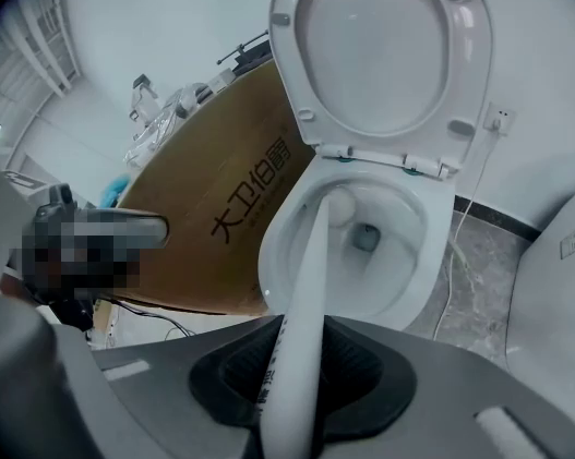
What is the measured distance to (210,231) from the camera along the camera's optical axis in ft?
1.322

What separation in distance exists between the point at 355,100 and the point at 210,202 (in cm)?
37.9

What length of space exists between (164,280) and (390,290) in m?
0.495

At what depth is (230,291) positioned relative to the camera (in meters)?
0.509

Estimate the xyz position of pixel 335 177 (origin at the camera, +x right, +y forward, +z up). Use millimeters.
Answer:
(119, 396, 133)

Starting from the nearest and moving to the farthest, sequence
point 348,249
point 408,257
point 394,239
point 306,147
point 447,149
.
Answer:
point 447,149
point 408,257
point 394,239
point 348,249
point 306,147

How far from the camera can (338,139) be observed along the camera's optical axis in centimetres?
34.0

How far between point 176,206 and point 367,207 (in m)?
0.469

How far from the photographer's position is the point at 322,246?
0.149 meters

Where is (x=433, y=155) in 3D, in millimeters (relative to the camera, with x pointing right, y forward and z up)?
(268, 225, 141)

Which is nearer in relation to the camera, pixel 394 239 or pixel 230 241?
pixel 394 239

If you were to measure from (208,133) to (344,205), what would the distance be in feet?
1.106

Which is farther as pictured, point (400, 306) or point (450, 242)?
point (450, 242)

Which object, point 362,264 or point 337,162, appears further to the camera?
point 362,264

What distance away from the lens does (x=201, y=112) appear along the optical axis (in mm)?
284

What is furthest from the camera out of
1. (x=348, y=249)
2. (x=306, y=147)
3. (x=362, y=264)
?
(x=306, y=147)

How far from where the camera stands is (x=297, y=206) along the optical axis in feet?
1.305

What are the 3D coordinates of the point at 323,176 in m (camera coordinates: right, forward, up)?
(0.089, 0.401, 0.136)

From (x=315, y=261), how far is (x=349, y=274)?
352mm

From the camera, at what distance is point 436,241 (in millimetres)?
218

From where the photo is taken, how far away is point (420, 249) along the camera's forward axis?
0.758ft

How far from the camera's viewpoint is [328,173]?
0.397 metres

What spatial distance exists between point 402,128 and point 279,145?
0.339 m
